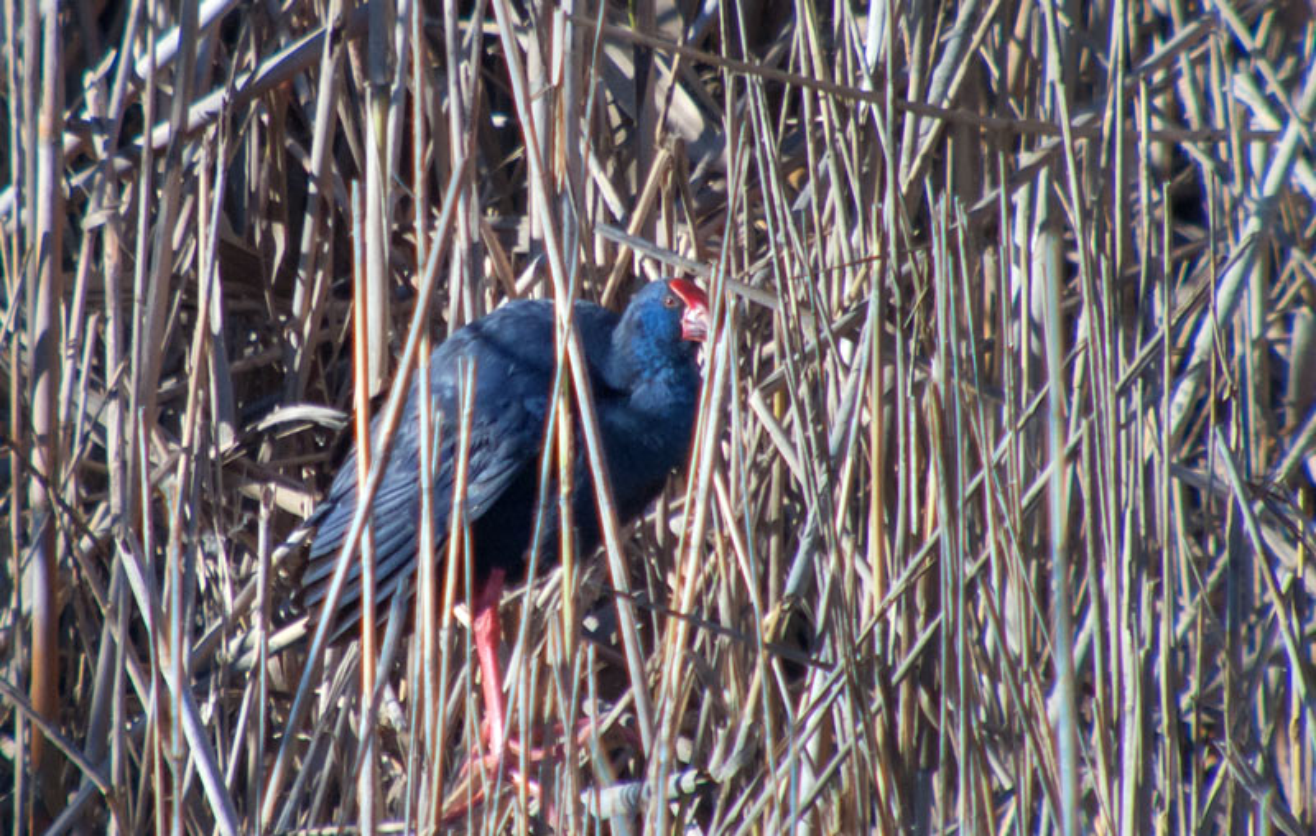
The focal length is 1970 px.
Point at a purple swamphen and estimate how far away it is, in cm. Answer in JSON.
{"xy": [514, 448], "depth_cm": 133.9}
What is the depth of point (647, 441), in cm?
134.1
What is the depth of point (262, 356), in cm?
141.9
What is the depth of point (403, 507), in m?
1.346
